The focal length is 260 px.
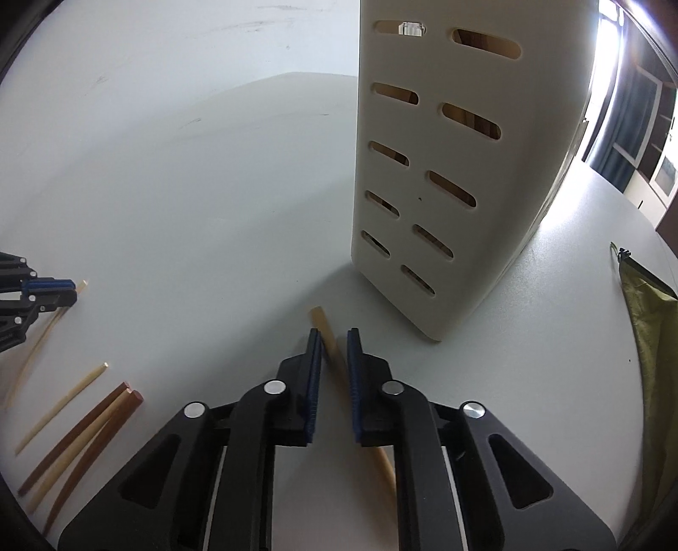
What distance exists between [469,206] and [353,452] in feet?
0.36

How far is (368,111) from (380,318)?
0.10m

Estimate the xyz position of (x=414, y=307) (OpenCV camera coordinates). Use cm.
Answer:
(3.7, 1.4, 12.5)

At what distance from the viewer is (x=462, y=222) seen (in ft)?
0.26

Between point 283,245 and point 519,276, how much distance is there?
0.568ft

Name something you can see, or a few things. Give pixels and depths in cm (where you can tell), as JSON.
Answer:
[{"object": "green cloth", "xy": [653, 331]}, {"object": "tan chopstick", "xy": [328, 328], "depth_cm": 13.5}, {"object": "cream slotted utensil holder", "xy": [445, 169], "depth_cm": 7.2}]

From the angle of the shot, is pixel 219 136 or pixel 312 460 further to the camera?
pixel 219 136

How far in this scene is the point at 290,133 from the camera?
0.951 ft

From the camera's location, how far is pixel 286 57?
2.180ft

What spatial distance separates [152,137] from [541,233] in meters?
0.60

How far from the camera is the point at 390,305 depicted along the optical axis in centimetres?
14.5

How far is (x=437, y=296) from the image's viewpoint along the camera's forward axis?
4.23 inches

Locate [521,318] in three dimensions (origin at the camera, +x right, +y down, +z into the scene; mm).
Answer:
(119, 27, 139)

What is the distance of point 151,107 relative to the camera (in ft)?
1.49

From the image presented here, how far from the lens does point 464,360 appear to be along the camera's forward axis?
0.12 metres

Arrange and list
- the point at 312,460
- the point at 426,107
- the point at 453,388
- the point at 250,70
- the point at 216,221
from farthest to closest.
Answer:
the point at 250,70, the point at 216,221, the point at 453,388, the point at 312,460, the point at 426,107

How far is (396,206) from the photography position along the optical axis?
100mm

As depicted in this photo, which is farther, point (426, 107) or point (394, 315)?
point (394, 315)
